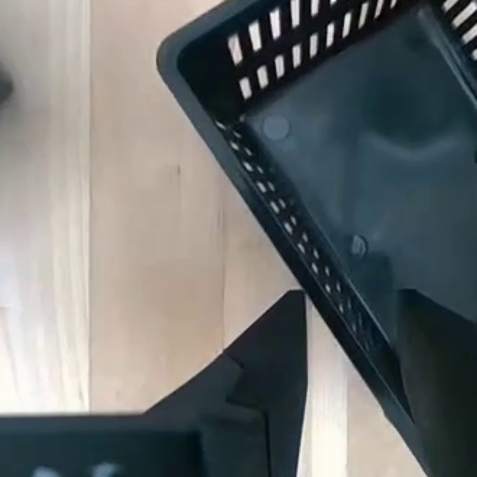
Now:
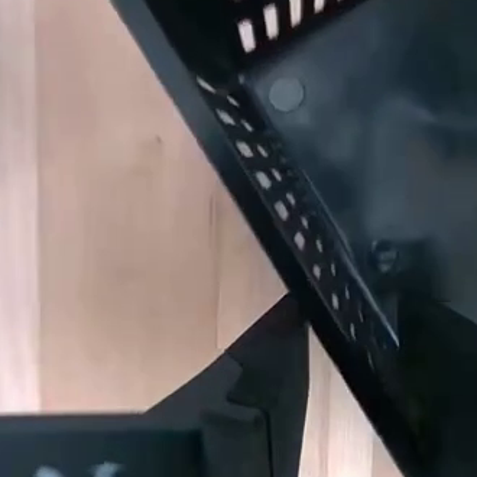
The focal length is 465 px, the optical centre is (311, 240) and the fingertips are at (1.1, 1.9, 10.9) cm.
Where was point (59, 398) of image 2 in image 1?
[104, 369]
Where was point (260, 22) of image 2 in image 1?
[255, 78]
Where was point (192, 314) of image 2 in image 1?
[205, 300]
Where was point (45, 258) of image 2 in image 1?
[94, 256]
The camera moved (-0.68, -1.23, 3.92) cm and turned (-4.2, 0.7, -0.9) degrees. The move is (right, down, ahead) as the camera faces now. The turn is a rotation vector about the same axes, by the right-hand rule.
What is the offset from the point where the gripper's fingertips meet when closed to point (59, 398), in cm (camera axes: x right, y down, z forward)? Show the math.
Match in image 1: (104, 369)
Lens distortion: small
Without the rotation = (104, 369) rotated by (4.2, -0.7, 0.9) degrees = (99, 330)
Shift in y = 330 − 398 = -68 px
Pixels from centre = 330 − 240 = 90 px
Depth = (focal length × move down − pixels from centre × move ahead) ÷ shift = (465 × (-1.23) − 90 × 3.92) ÷ (-68) = (-571.95 − 352.8) ÷ (-68) = -924.75 ÷ (-68) = 13.6 cm
Right of the camera = (x − centre x) × depth ÷ focal length = (59 − 311) × 13.6 ÷ 465 = -7.4 cm
Down from the camera = (y − centre y) × depth ÷ focal length = (398 − 240) × 13.6 ÷ 465 = 4.6 cm
From the fingertips = (right, down, depth) − fingertips = (-7.4, 4.6, 13.6) − (1.1, 1.9, 10.9) = (-8.5, 2.7, 2.7) cm
Between the fingers? no
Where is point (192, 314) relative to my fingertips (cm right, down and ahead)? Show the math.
Match in image 1: (205, 300)
Lens distortion: small
Without the rotation = (205, 300) rotated by (4.2, -0.7, 0.9) degrees = (199, 264)
Shift in y = 264 − 314 = -50 px
Pixels from centre = 264 − 240 = 24 px
Depth = (focal length × move down − pixels from centre × move ahead) ÷ shift = (465 × (-1.23) − 24 × 3.92) ÷ (-50) = (-571.95 − 94.08) ÷ (-50) = -666.03 ÷ (-50) = 13.3 cm
Right of the camera = (x − centre x) × depth ÷ focal length = (192 − 311) × 13.3 ÷ 465 = -3.4 cm
Down from the camera = (y − centre y) × depth ÷ focal length = (314 − 240) × 13.3 ÷ 465 = 2.1 cm
From the fingertips = (right, down, depth) − fingertips = (-3.4, 2.1, 13.3) − (1.1, 1.9, 10.9) = (-4.5, 0.2, 2.4) cm
Between the fingers? no
